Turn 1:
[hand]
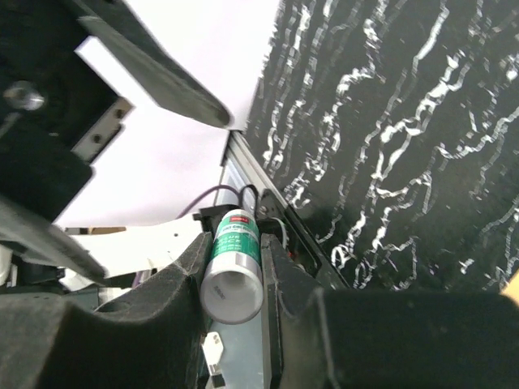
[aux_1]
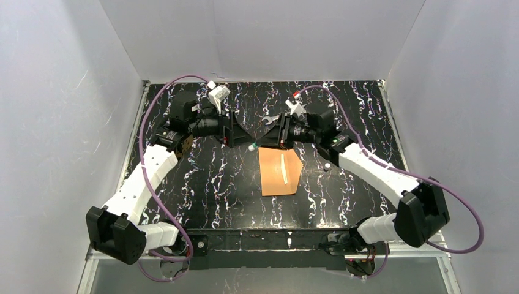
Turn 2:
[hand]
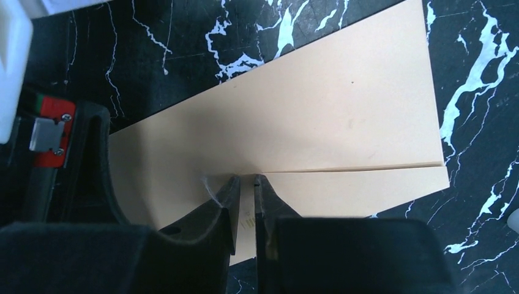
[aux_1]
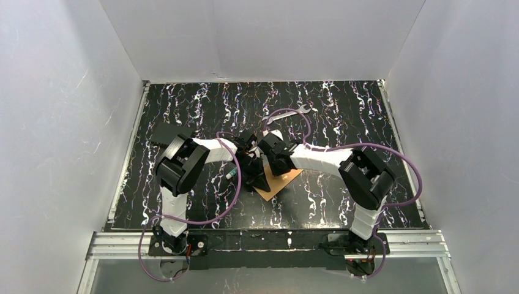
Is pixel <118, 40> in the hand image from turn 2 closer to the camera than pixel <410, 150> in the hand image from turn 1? Yes.
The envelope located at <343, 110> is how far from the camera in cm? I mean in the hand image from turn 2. 13.7
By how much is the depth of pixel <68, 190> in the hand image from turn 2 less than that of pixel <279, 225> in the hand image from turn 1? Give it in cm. 48.5
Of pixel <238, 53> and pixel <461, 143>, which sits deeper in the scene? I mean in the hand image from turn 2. pixel <461, 143>
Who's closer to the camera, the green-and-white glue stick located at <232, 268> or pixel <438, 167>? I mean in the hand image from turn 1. green-and-white glue stick located at <232, 268>
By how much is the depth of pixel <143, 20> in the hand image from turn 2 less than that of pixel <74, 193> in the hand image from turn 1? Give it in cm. 8.4
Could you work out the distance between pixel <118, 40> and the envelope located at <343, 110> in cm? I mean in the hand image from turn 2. 11.2
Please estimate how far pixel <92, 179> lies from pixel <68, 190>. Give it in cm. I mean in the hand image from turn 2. 1.9
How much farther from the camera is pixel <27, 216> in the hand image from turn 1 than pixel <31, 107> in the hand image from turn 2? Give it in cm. 7.4
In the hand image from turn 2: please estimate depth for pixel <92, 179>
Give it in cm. 9.9
